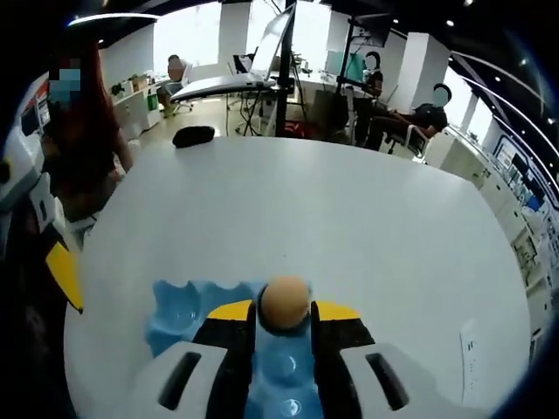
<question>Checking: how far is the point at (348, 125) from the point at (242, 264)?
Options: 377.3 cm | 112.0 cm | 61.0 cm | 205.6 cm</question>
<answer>205.6 cm</answer>
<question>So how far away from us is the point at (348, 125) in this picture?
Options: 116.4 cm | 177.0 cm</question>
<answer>177.0 cm</answer>
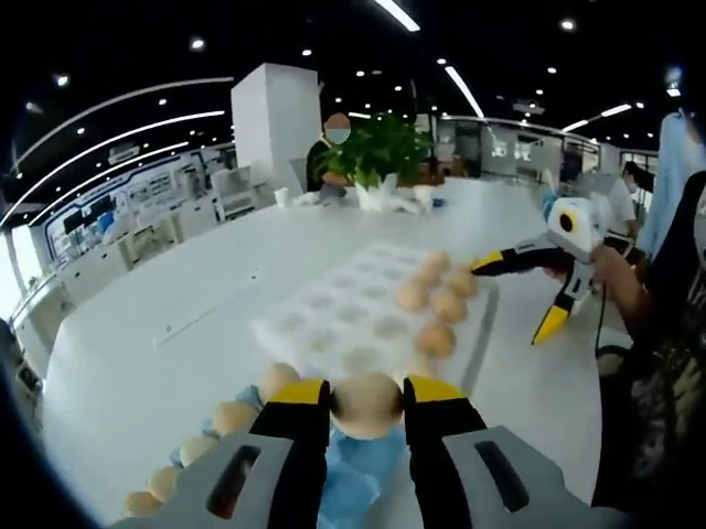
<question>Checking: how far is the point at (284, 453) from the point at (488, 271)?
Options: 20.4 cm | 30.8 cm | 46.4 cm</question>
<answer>30.8 cm</answer>
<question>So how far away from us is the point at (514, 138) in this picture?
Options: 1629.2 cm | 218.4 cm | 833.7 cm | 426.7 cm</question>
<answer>426.7 cm</answer>
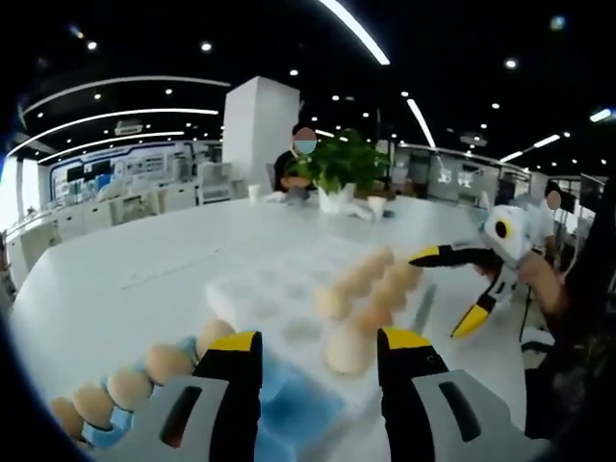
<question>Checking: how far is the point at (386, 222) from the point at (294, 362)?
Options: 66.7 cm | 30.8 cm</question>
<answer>66.7 cm</answer>
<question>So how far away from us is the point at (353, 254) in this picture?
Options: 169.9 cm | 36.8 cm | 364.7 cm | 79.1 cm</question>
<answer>36.8 cm</answer>
